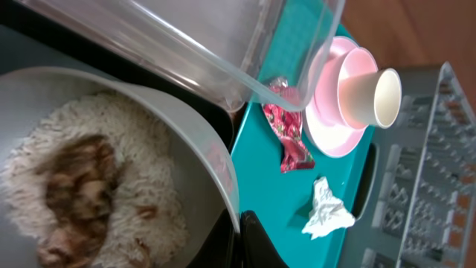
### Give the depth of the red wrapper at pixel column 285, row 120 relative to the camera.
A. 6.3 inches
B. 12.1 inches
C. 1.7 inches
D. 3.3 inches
B

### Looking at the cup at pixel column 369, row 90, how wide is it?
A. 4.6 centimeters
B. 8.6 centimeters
B

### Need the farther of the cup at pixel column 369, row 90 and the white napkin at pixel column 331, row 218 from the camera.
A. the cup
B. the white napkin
B

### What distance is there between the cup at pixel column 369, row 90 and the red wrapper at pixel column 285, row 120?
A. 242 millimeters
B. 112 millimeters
B

